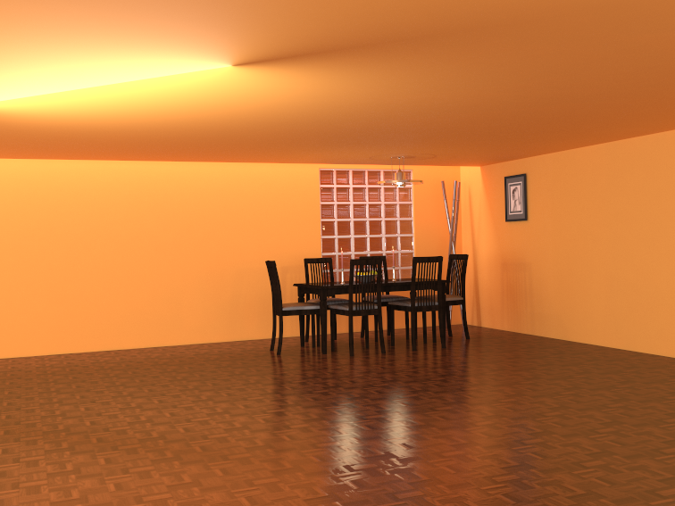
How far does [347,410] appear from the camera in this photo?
4.39 meters

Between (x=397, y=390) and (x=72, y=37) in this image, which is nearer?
(x=72, y=37)

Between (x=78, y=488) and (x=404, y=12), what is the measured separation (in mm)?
2183

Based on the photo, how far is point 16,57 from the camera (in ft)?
10.7

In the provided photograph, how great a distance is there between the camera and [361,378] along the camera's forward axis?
542cm

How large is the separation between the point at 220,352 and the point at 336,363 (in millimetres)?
1318

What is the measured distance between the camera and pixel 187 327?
7.68 meters

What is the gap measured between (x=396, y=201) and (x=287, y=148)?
2.32 metres

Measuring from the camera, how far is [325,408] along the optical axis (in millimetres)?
4484

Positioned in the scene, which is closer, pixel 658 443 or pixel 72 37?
pixel 72 37

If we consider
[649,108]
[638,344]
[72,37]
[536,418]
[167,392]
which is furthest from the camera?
[638,344]

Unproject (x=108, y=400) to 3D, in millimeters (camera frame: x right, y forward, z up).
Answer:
(-1411, 4953, -909)

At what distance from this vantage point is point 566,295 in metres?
7.08

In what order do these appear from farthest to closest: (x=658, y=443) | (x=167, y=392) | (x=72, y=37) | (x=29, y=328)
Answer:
(x=29, y=328) > (x=167, y=392) > (x=658, y=443) > (x=72, y=37)

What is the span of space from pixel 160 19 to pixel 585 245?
4.98 metres

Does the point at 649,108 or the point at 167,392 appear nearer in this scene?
the point at 649,108

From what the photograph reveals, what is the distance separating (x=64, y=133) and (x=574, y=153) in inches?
166

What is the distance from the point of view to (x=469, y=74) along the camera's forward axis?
12.2 ft

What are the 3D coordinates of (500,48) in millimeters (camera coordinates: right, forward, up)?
(672, 3237, 843)

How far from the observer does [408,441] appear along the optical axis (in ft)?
12.1

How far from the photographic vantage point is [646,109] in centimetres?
485

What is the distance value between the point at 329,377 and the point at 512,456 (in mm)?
2330

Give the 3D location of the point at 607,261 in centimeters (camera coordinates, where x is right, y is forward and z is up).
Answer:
(226, 655, -7)
